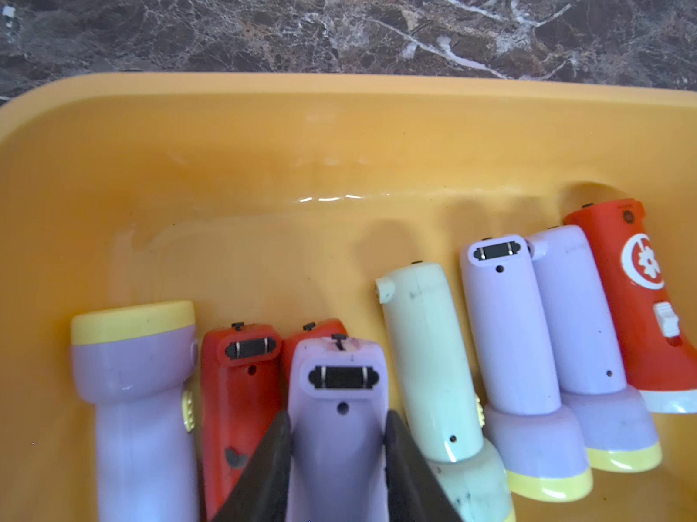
Would you say the spot at pixel <461, 133> or the spot at pixel <637, 315> is farther from the camera?
1: the spot at pixel <637, 315>
2: the spot at pixel <461, 133>
Answer: 1
the camera and the spot at pixel <620, 143> less than 37 cm apart?
1: No
2: Yes
Answer: 2
Need depth of the spot at pixel <368, 467> from the camera.
1: 2.1 cm
2: 8.3 cm
3: 4.2 cm
Answer: 2
